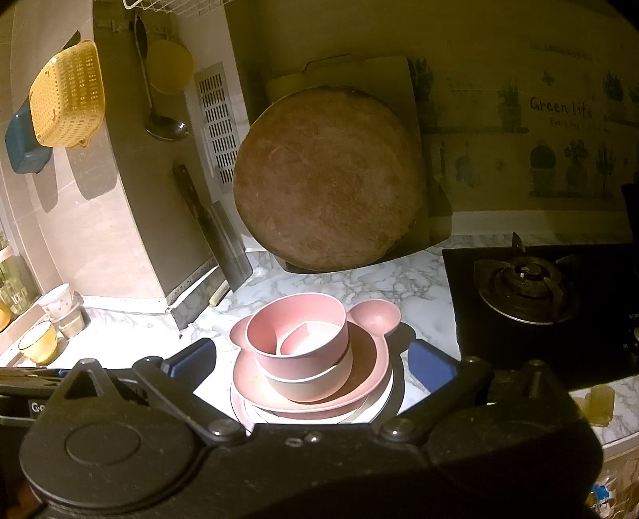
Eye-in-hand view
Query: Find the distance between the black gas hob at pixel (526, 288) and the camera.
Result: 38.0 cm
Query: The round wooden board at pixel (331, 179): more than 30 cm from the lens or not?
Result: yes
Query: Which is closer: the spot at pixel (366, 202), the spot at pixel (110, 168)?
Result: the spot at pixel (110, 168)
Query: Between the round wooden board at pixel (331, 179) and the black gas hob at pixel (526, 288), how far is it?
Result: 39.3 cm
